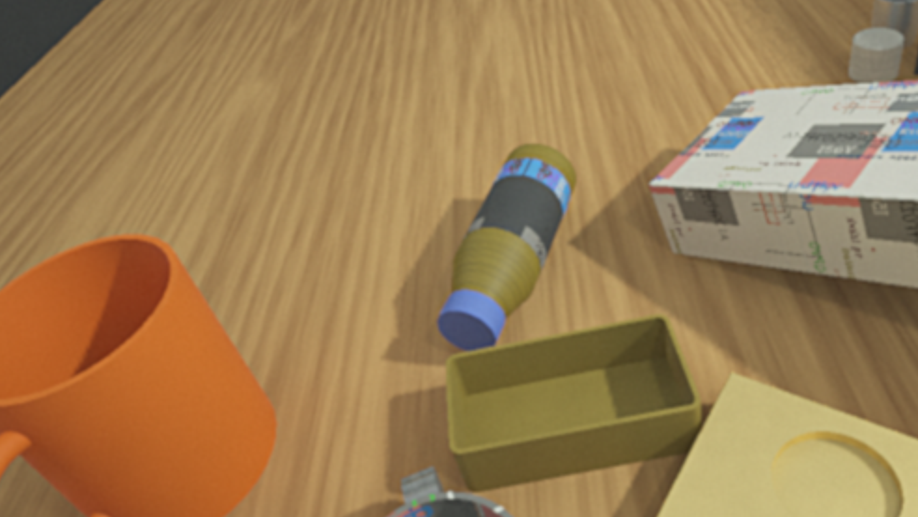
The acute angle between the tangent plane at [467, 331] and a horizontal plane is 90 deg.
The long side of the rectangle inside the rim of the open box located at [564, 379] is 10 centimeters.
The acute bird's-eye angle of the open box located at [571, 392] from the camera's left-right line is 3 deg.
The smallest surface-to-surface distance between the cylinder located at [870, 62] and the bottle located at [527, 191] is 21 centimeters.
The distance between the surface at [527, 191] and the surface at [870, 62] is 25 centimeters.
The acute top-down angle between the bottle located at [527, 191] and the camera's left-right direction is 68 deg.
